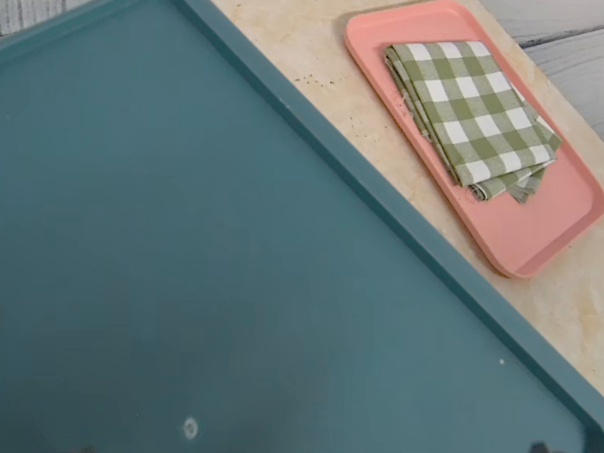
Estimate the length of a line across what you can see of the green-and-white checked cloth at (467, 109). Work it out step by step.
True span ≈ 19.2 cm
Endpoints: (414, 43), (534, 191)
Apparent span = sqrt((534 - 414)^2 + (191 - 43)^2) = 191 px
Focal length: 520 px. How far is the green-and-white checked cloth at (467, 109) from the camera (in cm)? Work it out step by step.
Distance = focal length * true span / apparent span = 520 * 19.2 / 191 = 52.3 cm
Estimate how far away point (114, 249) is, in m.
0.129
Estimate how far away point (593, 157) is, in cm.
63.6
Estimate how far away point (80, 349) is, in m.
0.111
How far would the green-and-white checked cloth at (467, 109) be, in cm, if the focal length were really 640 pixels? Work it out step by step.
Distance = focal length * true span / apparent span = 640 * 19.2 / 191 = 64.3 cm
